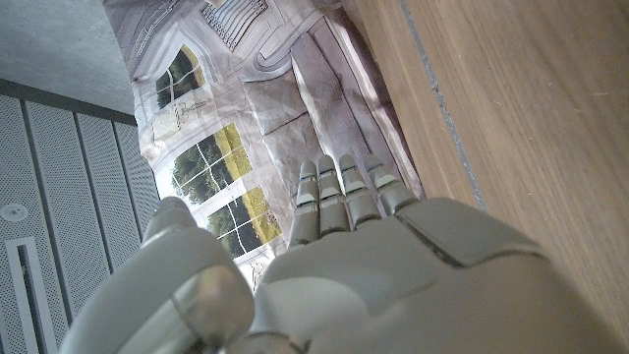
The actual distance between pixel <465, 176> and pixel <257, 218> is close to 49.0 cm.
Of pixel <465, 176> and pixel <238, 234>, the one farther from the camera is pixel <238, 234>.
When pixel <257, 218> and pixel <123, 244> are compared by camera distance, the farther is pixel <123, 244>.
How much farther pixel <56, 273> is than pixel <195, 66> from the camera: 20.5 cm.
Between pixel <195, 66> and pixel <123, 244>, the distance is 104.3 cm.
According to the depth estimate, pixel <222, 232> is 66.7 cm from the camera.
